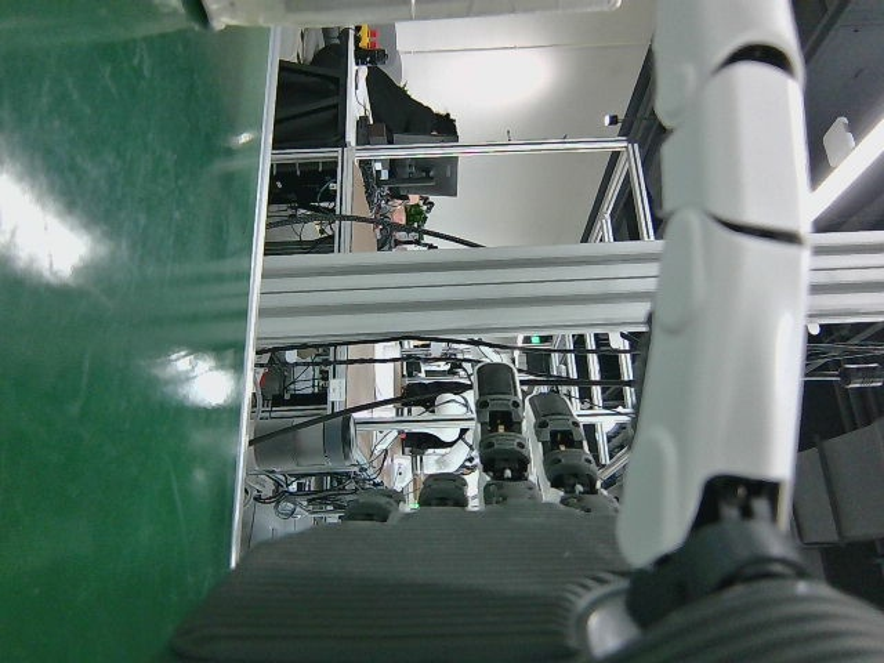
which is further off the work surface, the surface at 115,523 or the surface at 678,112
surface at 678,112
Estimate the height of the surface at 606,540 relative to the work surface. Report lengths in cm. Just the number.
10.8
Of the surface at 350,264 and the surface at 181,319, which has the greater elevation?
surface at 350,264
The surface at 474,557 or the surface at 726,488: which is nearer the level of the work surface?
surface at 474,557
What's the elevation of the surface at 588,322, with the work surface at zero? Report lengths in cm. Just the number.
18.9
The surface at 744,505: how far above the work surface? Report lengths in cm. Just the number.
11.7
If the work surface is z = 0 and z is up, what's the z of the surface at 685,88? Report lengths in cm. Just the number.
11.7
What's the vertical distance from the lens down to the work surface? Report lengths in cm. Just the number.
8.5
